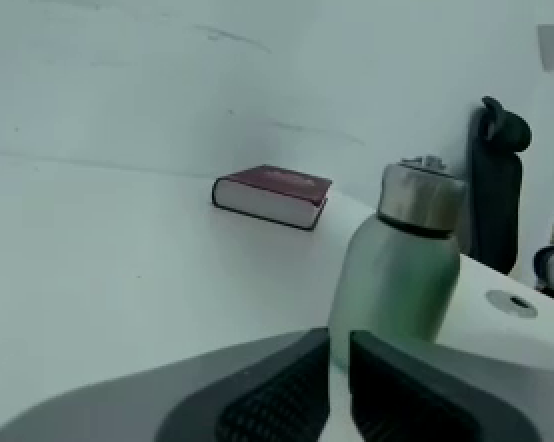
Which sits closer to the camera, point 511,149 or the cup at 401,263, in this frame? cup at 401,263
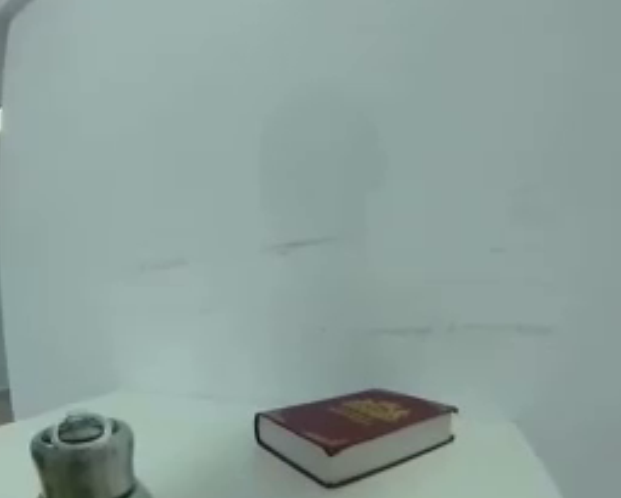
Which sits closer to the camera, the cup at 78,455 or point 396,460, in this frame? cup at 78,455
